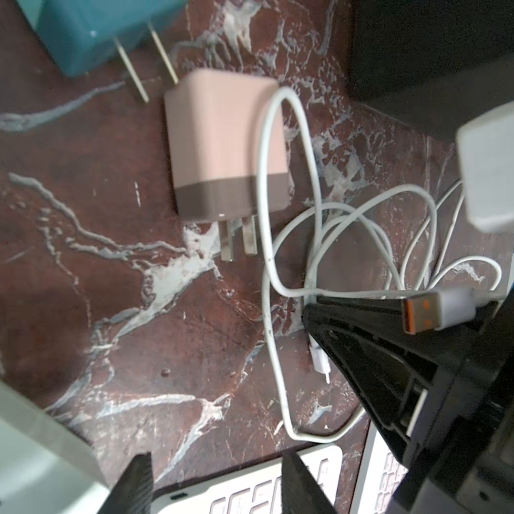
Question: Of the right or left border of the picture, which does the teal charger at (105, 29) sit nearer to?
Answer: left

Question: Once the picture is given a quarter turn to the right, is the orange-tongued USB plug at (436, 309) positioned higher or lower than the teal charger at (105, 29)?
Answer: lower

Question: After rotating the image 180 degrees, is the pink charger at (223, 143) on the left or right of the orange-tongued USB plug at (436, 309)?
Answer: right

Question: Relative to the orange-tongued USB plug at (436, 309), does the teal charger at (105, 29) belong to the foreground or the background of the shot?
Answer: the foreground

